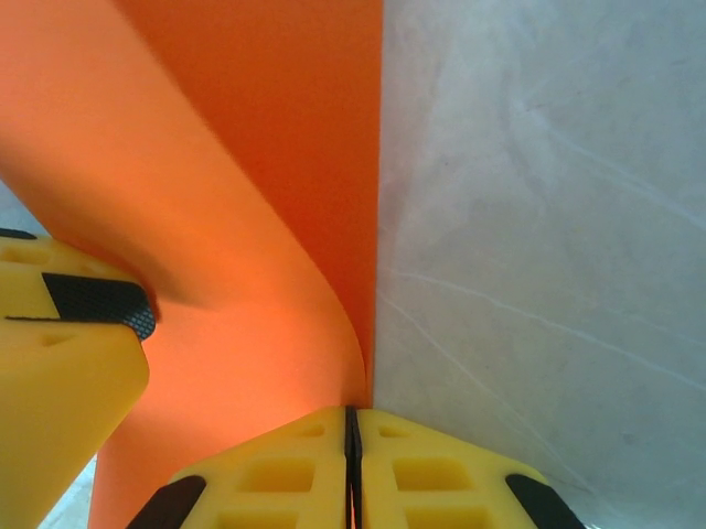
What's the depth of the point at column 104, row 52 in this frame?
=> around 86 mm
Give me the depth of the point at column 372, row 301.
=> around 79 mm
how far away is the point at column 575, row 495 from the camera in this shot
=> around 73 mm
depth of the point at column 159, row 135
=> around 88 mm
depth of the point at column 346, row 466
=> around 69 mm
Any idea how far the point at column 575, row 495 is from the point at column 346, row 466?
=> around 39 mm
